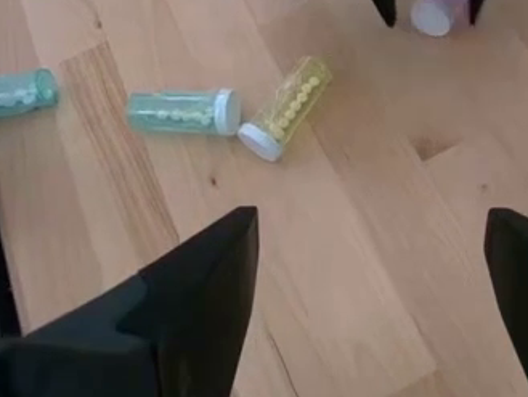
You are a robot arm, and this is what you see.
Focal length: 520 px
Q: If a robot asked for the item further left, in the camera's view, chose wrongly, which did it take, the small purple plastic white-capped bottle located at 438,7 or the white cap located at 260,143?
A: The small purple plastic white-capped bottle
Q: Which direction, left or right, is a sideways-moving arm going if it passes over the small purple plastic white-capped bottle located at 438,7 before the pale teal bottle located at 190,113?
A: Left
